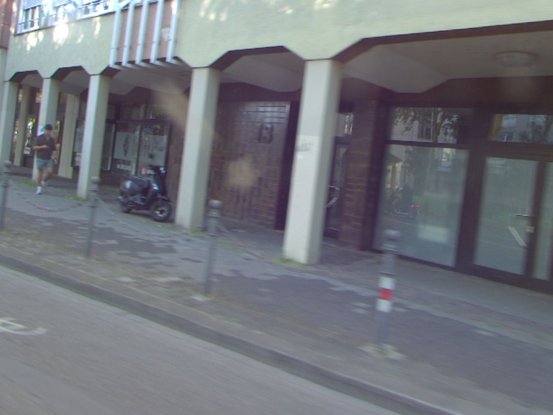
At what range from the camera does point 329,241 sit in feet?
38.0

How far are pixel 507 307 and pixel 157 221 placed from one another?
7.28 metres

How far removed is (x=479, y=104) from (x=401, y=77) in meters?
1.45

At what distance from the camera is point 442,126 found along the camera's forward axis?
42.1 ft

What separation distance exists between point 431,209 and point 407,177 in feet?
2.50

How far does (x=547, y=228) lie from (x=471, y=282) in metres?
1.47

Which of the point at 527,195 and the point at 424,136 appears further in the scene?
the point at 424,136

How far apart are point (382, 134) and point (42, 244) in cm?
638

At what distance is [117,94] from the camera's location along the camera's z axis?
692 inches

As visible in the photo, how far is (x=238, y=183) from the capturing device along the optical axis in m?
13.4

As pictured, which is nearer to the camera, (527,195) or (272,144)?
(527,195)

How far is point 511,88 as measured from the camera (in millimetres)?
8797

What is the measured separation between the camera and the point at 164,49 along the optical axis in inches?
453

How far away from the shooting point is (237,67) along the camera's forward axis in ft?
34.5

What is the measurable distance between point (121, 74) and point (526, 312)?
36.3 feet

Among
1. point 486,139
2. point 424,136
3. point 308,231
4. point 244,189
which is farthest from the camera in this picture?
point 244,189

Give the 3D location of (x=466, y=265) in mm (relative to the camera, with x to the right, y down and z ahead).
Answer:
(3346, 982, 9259)

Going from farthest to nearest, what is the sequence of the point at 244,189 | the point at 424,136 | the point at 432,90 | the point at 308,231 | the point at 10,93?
1. the point at 10,93
2. the point at 244,189
3. the point at 424,136
4. the point at 432,90
5. the point at 308,231

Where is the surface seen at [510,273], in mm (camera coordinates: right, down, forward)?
(3886, 1046, 8713)

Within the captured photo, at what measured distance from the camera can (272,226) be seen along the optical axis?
12.4 m

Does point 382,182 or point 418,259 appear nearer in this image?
point 418,259

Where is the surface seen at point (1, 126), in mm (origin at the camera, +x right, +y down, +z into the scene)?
(-9448, -2714, 18769)

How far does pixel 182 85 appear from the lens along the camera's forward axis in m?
14.9
